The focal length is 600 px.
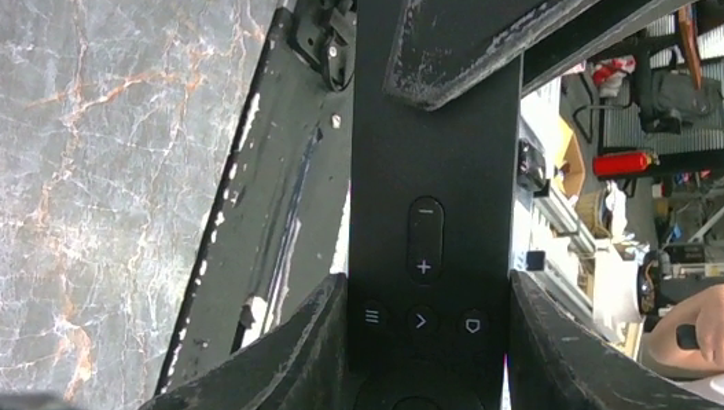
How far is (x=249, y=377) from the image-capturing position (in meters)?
0.08

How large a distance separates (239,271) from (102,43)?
15.7 cm

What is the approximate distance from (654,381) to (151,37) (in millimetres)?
352

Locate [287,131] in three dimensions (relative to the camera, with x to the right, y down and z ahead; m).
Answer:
(-0.053, -0.054, 0.446)

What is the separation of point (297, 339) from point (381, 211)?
0.04m

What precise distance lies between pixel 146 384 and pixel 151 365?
10 mm

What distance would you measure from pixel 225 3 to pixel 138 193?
14.7 centimetres

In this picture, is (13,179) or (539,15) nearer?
(539,15)

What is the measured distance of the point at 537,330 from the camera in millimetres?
97

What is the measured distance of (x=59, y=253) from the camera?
1.027ft

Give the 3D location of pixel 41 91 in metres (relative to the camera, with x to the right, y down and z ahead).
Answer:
(-0.156, -0.056, 0.312)

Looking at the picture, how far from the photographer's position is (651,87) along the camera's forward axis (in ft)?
11.56

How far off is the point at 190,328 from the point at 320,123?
18.7 cm

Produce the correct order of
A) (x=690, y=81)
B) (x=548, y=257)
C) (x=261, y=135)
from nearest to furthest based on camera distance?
(x=261, y=135) → (x=548, y=257) → (x=690, y=81)

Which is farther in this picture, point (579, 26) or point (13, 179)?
point (13, 179)

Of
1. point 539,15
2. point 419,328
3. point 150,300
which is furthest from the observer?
point 150,300

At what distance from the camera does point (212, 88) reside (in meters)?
0.40

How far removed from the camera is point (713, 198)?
13.936 ft

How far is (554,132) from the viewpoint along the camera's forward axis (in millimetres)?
952

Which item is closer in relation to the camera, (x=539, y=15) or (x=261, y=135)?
(x=539, y=15)

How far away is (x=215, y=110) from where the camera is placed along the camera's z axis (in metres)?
0.40

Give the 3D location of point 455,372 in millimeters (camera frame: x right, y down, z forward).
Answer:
(21, 38, 133)

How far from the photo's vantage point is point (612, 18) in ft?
0.41
